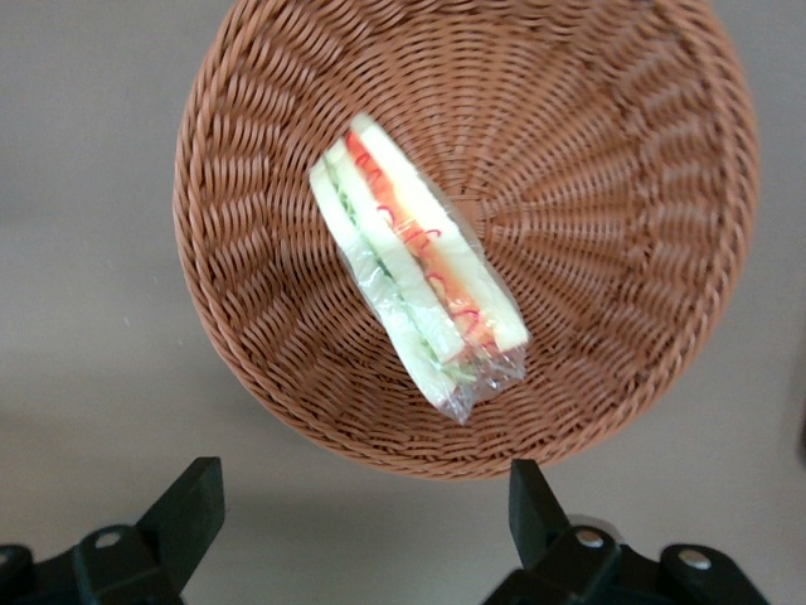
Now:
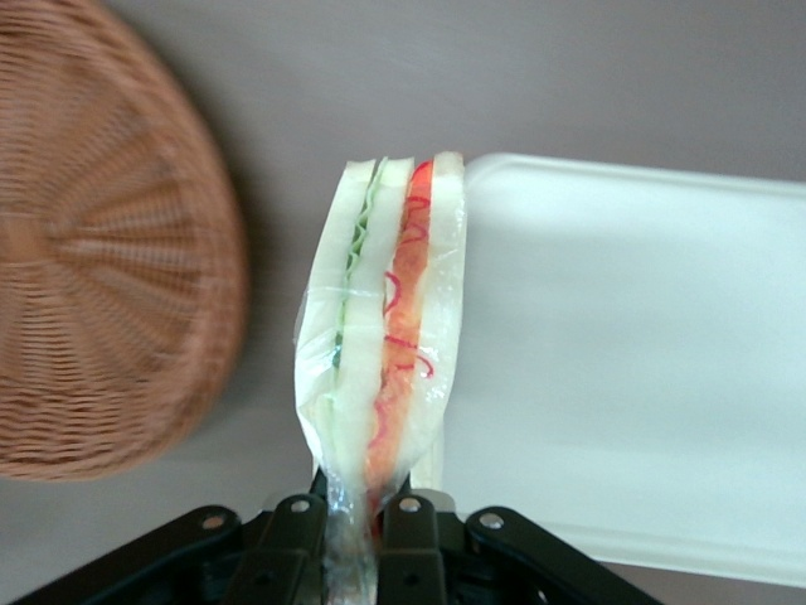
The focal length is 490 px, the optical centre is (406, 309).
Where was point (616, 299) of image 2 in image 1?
out of view
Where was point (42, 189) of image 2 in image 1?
[485, 168]
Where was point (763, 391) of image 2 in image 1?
out of view
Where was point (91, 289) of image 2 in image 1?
[518, 268]
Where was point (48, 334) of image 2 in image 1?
hidden
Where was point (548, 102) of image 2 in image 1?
out of view
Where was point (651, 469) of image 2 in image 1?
out of view
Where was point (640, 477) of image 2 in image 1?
out of view
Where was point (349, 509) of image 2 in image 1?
moved
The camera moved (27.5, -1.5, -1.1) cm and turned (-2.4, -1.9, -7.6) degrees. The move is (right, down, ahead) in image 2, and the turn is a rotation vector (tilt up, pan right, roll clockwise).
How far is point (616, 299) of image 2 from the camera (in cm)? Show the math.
Same point in image 1: out of view, so can't triangulate
Depth ≈ 29.3 cm
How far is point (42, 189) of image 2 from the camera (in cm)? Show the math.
Same point in image 1: (485, 168)
Lens distortion: small
Without the rotation = (485, 168) rotated by (2.4, 1.9, 7.6) degrees = (523, 158)
Parallax in x = 523 − 42 = 481 px
Pixels from centre = 523 − 406 = 117 px
Depth = (focal length × move right − pixels from centre × move ahead) / parallax = (490 × 27.5 − 117 × (-1.1)) / 481 = (13475 − (-128.7)) / 481 = 13603.7 / 481 = 28.3 cm
